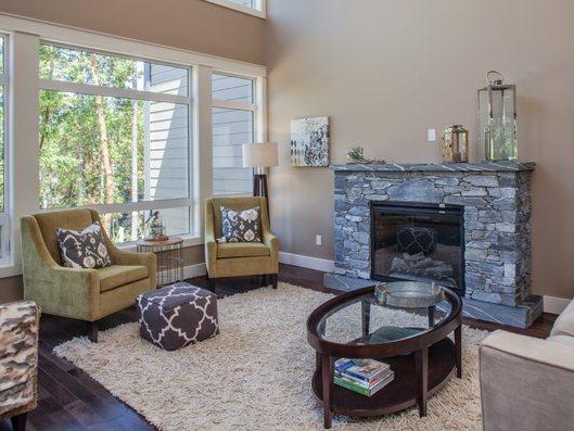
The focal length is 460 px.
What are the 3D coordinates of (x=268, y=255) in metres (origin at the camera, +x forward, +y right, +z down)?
(4.80, -0.19, 0.42)

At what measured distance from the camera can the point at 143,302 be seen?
3.39 m

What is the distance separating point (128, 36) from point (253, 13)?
185 centimetres

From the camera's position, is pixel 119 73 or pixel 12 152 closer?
pixel 12 152

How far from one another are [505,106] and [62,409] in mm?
3988

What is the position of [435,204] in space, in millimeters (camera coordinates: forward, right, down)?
(4201, 1371, -100)

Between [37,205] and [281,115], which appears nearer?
[37,205]

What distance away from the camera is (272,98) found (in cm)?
614

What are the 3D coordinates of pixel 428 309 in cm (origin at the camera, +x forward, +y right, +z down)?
(282, 87, 58)

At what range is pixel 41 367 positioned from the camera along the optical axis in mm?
3055

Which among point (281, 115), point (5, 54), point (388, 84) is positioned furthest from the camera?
point (281, 115)

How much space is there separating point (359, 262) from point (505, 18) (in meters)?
2.62

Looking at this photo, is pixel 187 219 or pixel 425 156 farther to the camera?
pixel 187 219

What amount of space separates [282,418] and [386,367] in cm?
61

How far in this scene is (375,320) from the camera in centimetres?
285

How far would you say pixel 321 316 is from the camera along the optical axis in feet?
8.37

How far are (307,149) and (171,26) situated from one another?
2071 millimetres

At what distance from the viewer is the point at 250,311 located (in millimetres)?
4076

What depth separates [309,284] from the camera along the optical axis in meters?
5.03

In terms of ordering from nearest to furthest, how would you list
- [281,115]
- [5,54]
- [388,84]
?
[5,54] → [388,84] → [281,115]

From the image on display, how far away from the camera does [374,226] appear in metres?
4.70

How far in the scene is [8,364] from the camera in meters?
2.09

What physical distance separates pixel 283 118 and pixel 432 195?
251cm
